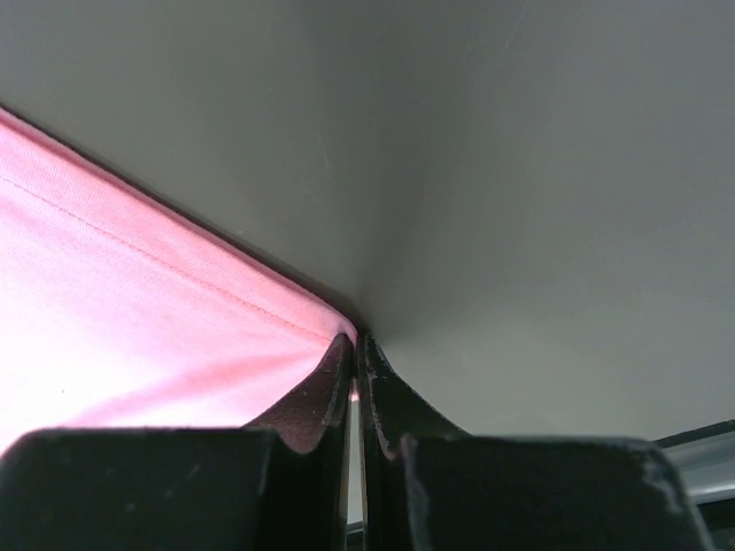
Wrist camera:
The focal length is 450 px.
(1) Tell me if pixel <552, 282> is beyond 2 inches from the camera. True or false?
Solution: True
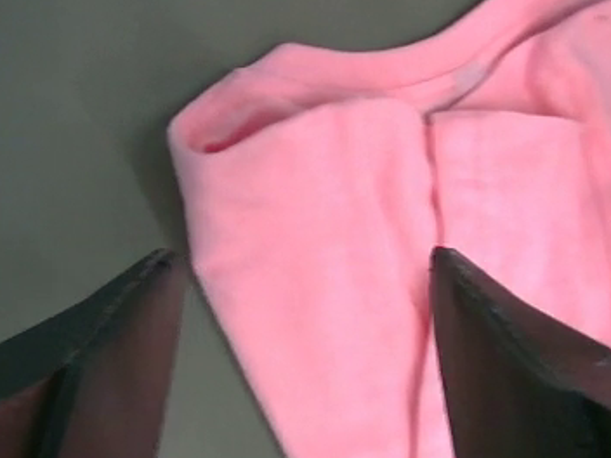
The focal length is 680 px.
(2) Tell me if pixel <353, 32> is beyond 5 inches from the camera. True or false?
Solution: True
